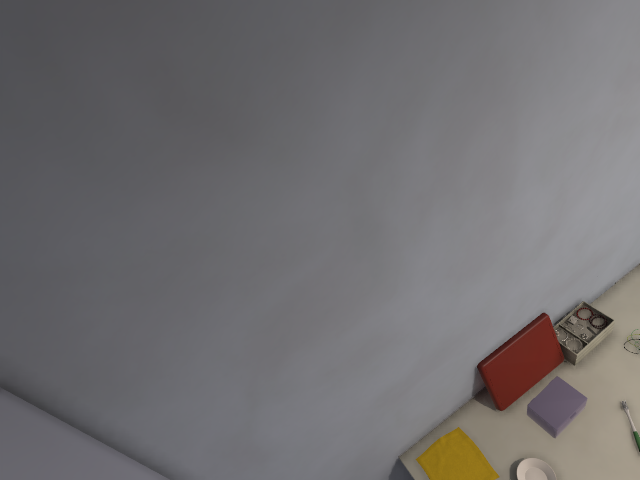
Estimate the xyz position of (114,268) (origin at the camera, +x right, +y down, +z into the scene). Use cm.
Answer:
(-28.2, 3.9, 58.6)

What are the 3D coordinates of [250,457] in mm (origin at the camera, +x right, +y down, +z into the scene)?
(-163, 511, 1004)

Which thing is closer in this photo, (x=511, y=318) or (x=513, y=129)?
(x=513, y=129)

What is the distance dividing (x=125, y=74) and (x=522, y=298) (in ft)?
4.045

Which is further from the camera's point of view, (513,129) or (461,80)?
(513,129)

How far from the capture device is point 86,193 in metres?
0.517

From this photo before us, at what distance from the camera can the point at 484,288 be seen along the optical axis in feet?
3.773

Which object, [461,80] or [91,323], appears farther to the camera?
[461,80]

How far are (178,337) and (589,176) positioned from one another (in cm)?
107.7

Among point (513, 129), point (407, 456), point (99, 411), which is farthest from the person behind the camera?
point (407, 456)

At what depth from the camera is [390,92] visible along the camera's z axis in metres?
0.664

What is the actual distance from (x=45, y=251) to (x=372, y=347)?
2.363ft

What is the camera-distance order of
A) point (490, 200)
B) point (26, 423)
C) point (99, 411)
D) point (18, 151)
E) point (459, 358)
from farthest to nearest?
1. point (459, 358)
2. point (490, 200)
3. point (99, 411)
4. point (26, 423)
5. point (18, 151)

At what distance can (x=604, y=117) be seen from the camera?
1.008 meters

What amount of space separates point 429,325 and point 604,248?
0.764 m

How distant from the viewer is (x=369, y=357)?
103.9cm

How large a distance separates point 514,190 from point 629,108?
0.379m

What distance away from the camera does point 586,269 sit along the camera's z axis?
1443 millimetres

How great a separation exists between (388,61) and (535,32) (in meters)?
0.319

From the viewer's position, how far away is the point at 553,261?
4.197ft

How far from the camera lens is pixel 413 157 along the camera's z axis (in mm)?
762

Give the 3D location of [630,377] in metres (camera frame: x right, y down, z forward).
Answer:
(1.031, 0.456, 1.419)

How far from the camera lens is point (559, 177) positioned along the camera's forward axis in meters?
1.047
